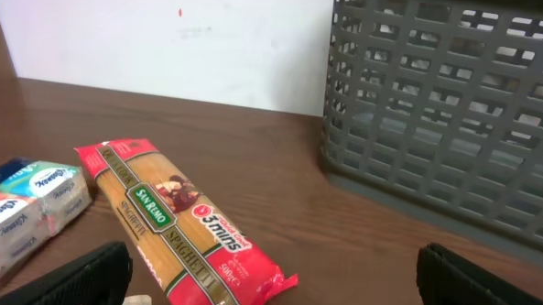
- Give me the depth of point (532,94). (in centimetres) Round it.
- around 25 centimetres
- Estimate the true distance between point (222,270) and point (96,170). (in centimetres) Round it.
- around 22 centimetres
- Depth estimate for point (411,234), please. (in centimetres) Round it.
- around 36 centimetres
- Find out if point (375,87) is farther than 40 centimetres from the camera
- no
